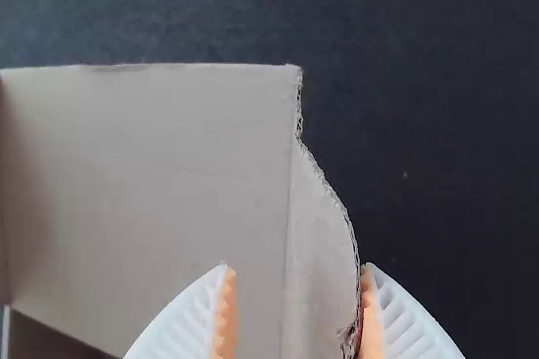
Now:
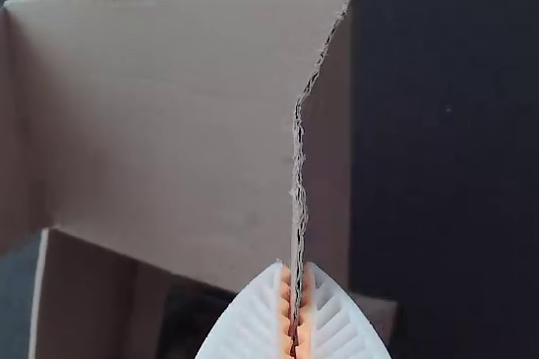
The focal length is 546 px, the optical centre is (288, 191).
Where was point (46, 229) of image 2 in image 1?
[8, 307]
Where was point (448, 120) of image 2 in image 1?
[406, 186]
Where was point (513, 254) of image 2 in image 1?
[477, 323]
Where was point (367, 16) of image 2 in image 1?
[322, 76]
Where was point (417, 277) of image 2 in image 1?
hidden
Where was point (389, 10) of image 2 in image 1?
[344, 69]
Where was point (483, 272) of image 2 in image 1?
hidden
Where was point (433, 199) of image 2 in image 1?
[391, 269]
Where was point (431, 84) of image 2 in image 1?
[388, 147]
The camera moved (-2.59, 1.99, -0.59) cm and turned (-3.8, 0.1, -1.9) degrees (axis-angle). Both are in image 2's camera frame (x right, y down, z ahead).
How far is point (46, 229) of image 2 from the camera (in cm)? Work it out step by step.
Same point in image 1: (8, 307)
Lens distortion: too large to triangulate
Depth ≈ 25.6 cm
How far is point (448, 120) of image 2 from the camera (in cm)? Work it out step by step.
Same point in image 1: (406, 186)
Lens distortion: too large to triangulate
Depth ≈ 28.6 cm
